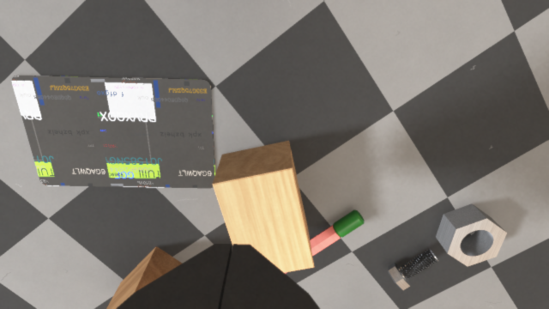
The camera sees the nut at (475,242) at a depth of 17.8 cm.
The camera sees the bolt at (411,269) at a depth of 18.2 cm.
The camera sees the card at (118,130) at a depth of 15.6 cm.
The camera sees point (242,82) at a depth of 14.9 cm.
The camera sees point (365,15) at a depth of 13.8 cm.
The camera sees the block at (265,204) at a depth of 13.9 cm.
